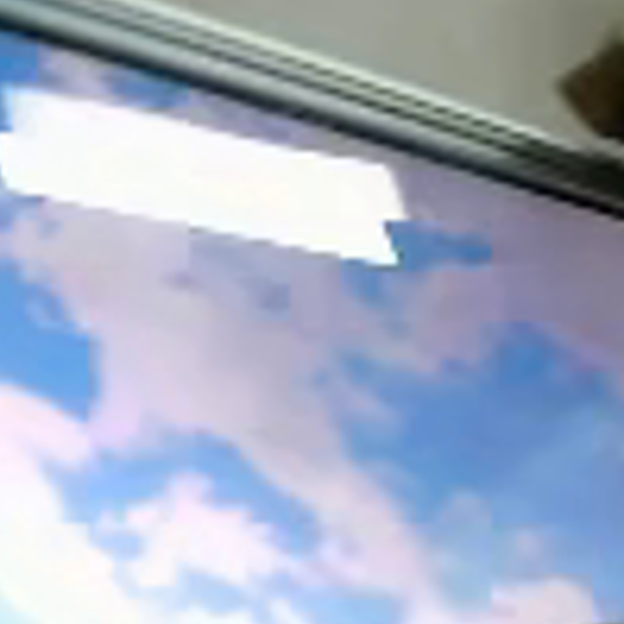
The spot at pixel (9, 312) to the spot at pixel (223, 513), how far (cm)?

15.2

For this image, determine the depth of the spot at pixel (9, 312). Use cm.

77.5

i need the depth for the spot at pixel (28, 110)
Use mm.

883

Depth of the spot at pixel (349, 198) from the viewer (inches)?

40.3

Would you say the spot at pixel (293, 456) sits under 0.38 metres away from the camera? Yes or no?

No.

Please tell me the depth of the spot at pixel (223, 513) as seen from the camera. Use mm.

762

